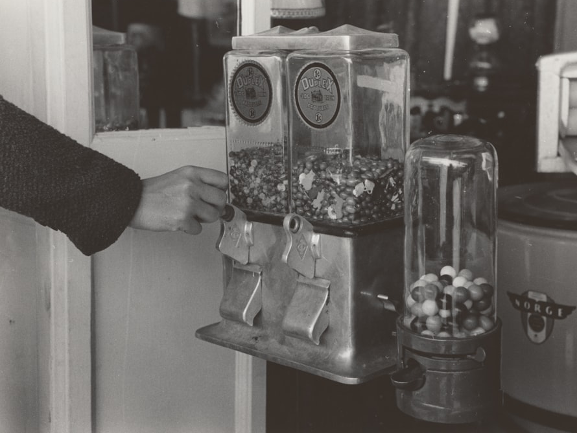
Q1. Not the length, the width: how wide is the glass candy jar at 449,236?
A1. 0.10 meters

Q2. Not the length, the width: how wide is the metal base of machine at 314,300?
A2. 0.20 meters

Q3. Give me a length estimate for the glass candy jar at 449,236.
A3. 0.23 meters

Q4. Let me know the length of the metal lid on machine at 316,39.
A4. 0.19 meters

